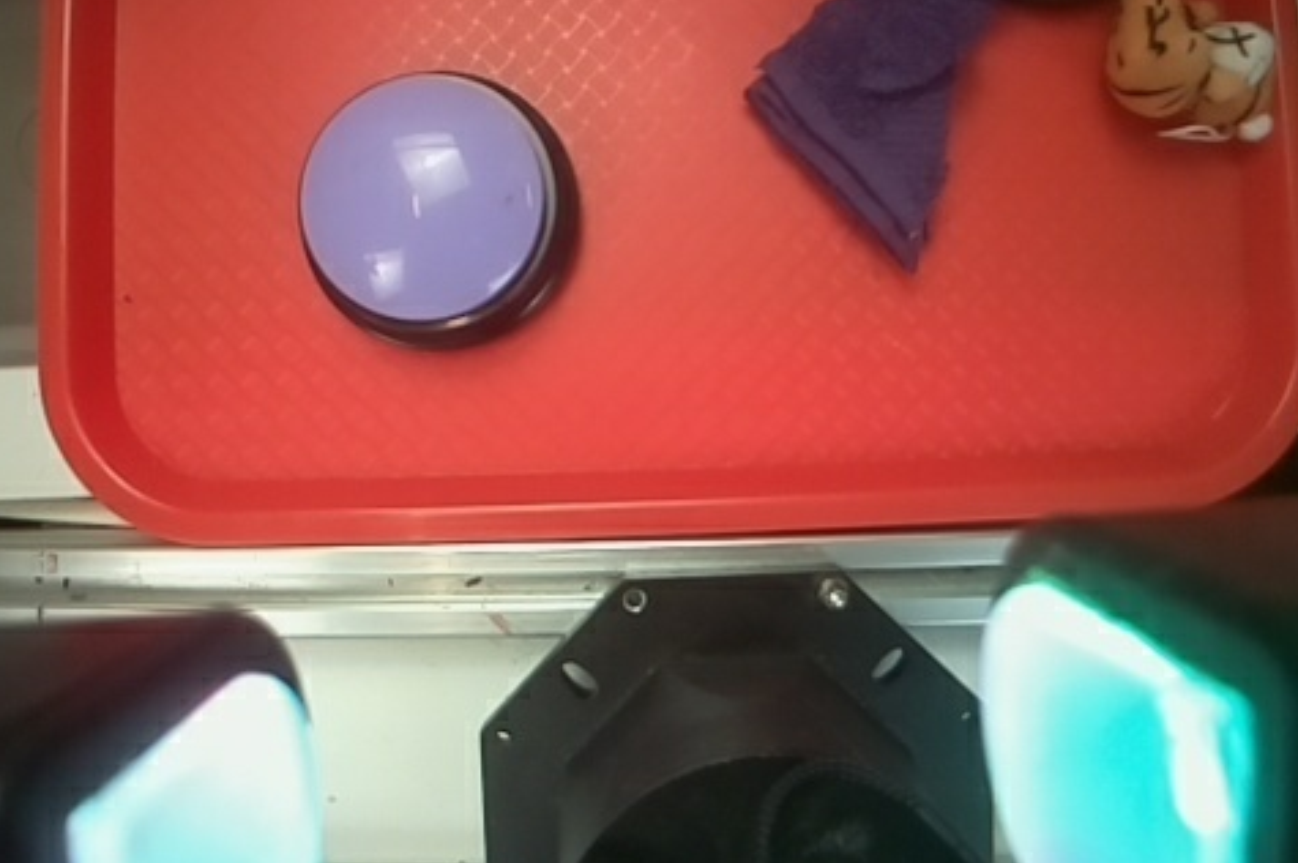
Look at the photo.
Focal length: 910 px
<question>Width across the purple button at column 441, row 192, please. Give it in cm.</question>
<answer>roughly 8 centimetres</answer>
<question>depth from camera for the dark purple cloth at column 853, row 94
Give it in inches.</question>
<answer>Somewhere near 11 inches.</answer>
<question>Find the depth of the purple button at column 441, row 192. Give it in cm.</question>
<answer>Roughly 26 centimetres.</answer>
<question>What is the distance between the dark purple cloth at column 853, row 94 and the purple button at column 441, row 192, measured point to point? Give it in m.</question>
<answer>The distance is about 0.13 metres.</answer>
